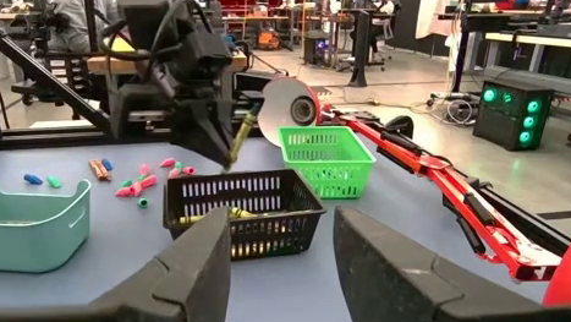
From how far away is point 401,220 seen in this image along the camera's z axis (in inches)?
18.95

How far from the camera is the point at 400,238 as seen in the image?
8.6cm

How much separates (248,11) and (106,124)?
12.614 feet

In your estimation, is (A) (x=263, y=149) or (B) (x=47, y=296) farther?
(A) (x=263, y=149)

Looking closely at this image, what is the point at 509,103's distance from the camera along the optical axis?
3224 millimetres

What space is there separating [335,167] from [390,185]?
0.115 metres

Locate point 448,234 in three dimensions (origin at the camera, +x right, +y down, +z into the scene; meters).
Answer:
(0.179, 0.082, 0.459)

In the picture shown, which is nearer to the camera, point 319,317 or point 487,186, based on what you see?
point 319,317

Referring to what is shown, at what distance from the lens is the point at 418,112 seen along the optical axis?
13.001 ft

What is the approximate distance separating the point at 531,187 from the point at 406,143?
2460mm

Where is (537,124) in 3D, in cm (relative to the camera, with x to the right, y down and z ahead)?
(188.4, -27.4, 319.4)

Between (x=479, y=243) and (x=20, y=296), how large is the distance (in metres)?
0.400

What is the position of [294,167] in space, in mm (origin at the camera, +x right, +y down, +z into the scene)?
(9, 7, 469)

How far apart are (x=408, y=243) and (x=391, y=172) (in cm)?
55.7

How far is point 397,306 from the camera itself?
0.238ft

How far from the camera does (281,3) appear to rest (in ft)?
14.487

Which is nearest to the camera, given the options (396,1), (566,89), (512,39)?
(566,89)

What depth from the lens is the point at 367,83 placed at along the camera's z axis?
177.57 inches

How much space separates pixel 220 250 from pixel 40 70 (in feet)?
2.386

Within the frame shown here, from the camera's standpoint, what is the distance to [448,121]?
3.883 metres

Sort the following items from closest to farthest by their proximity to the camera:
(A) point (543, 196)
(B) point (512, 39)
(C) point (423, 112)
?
(A) point (543, 196) < (B) point (512, 39) < (C) point (423, 112)

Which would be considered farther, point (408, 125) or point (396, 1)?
point (396, 1)

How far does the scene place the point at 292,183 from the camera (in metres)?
0.469
